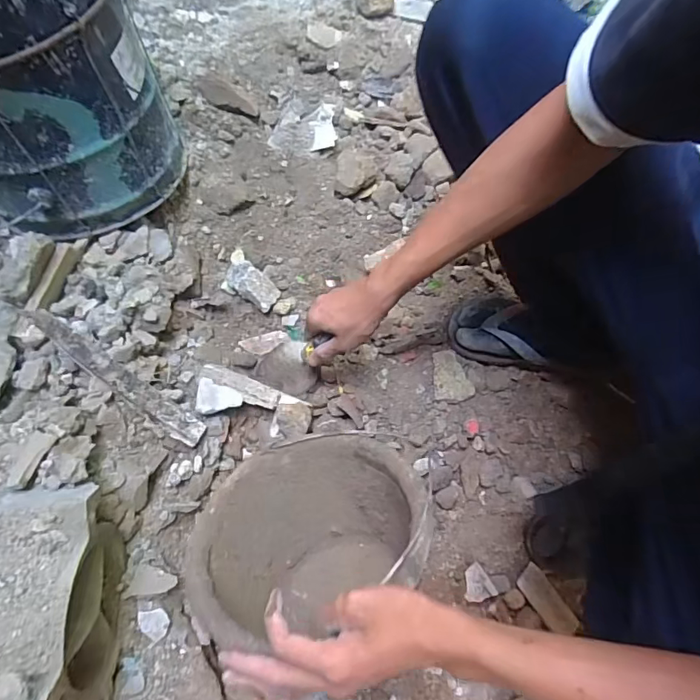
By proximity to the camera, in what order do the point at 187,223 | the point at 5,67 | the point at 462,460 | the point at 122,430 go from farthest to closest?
the point at 187,223 > the point at 462,460 > the point at 122,430 > the point at 5,67

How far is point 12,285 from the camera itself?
56.2cm

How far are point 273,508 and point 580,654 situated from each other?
1.154 feet

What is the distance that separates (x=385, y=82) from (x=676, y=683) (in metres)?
0.913

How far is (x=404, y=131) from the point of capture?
0.795 metres

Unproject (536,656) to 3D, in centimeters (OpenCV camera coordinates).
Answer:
(12.4, 20.4, 30.9)

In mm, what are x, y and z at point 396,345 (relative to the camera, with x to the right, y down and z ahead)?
(67, -6, 676)

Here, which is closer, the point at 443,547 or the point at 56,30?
the point at 56,30

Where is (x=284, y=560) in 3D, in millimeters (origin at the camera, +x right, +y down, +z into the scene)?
(-81, 261, 575)

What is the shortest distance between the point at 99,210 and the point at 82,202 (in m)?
0.022

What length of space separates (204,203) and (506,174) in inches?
19.92

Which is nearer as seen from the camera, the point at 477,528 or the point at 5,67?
the point at 5,67

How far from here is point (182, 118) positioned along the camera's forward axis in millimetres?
750

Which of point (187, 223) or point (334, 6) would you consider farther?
point (334, 6)

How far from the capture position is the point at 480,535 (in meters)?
0.619

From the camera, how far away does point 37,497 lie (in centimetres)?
45.4

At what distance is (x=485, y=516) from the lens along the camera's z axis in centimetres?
62.5

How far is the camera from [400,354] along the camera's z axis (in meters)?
0.679

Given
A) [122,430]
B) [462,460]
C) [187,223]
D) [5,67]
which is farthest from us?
[187,223]

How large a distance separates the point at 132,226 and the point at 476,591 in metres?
0.683

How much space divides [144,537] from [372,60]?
86.9 centimetres

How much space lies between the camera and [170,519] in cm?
57.9

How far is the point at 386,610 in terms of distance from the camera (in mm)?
338
